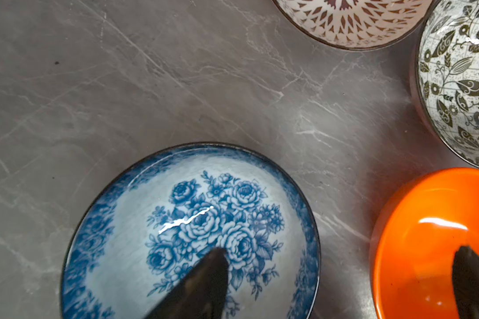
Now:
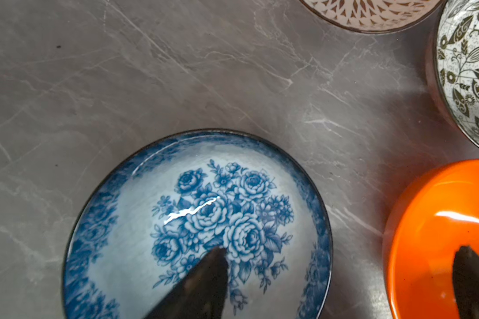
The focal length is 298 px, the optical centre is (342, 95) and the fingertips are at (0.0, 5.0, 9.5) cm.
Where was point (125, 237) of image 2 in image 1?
[121, 247]
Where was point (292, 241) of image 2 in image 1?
[283, 248]
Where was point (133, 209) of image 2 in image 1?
[128, 219]
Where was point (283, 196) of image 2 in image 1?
[274, 205]
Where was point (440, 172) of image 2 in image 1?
[424, 180]
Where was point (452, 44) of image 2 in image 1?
[436, 57]
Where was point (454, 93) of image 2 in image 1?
[438, 104]
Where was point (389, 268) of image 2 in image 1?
[374, 273]
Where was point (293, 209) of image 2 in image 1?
[283, 218]
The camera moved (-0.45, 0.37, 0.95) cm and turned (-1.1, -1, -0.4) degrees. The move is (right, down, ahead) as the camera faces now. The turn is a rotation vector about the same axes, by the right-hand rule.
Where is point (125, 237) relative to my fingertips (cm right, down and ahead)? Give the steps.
In image 1: (121, 247)
Lens distortion: small
Corrected for the turn = (121, 247) rotated by (1.1, 1, 0.4) degrees = (130, 237)
Disparity in x = 130 - 125 = 5 px, too small to triangulate
Depth ~ 15.5 cm
Right of the camera ~ -11.3 cm
Down from the camera ~ 6.9 cm
Offset = (right, down, depth) - fingertips = (-11.3, 6.9, 15.5) - (0.0, 5.0, 9.5) = (-11.3, 1.9, 6.0) cm
Would closing now pinch that exact spot? no
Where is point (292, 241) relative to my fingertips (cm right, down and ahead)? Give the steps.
In image 1: (283, 248)
Lens distortion: small
Corrected for the turn = (283, 248) rotated by (1.1, 1, 0.4) degrees = (288, 240)
Disparity in x = 288 - 292 = -4 px, too small to triangulate
Depth ~ 18.0 cm
Right of the camera ~ -3.0 cm
Down from the camera ~ 8.2 cm
Offset = (right, down, depth) - fingertips = (-3.0, 8.2, 18.0) - (0.0, 5.0, 9.5) = (-3.0, 3.2, 8.5) cm
Would closing now pinch that exact spot? no
